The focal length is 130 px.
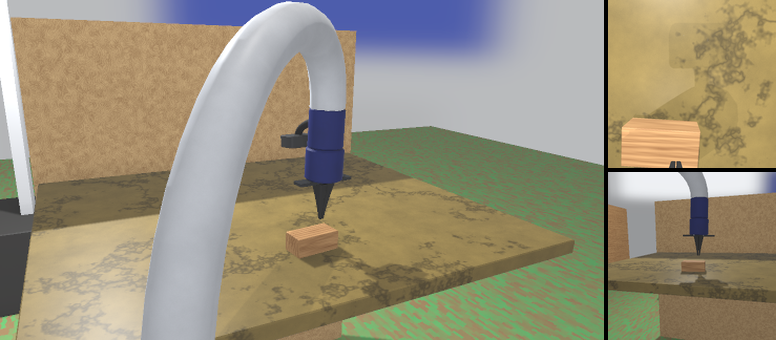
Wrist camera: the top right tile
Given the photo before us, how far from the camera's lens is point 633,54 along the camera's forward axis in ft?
0.547

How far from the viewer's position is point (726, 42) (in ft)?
0.578

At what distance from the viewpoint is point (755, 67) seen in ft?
0.594

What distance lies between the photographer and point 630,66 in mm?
167

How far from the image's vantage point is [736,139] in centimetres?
18.4

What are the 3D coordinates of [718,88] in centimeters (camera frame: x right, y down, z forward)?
(3.3, 0.6, 17.8)

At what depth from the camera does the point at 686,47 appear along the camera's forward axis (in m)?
0.172

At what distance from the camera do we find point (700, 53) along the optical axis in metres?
0.174

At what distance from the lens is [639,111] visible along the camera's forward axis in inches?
6.73

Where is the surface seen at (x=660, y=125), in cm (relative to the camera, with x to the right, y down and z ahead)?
(-3.7, 4.9, 15.1)

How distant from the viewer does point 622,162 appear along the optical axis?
0.137m

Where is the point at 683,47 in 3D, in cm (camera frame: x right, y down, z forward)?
(-1.1, -4.6, 17.2)
